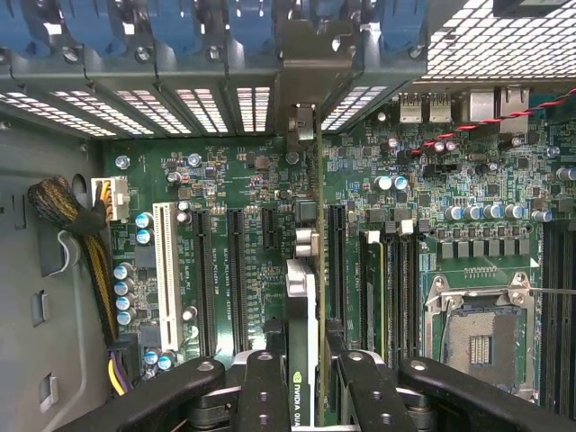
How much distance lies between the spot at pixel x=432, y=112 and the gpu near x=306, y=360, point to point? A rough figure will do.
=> 16 centimeters
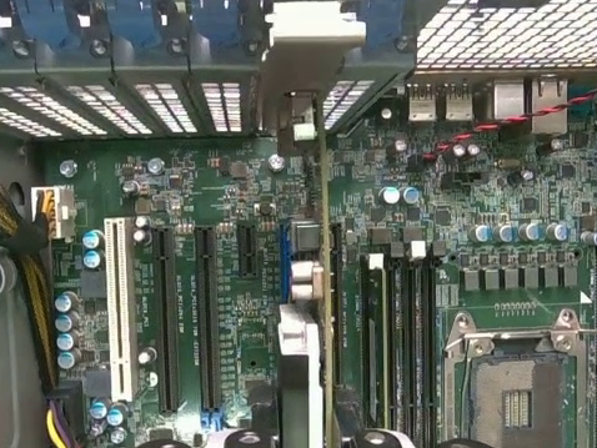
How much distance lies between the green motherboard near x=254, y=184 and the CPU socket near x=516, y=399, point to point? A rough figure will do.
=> 18 centimeters
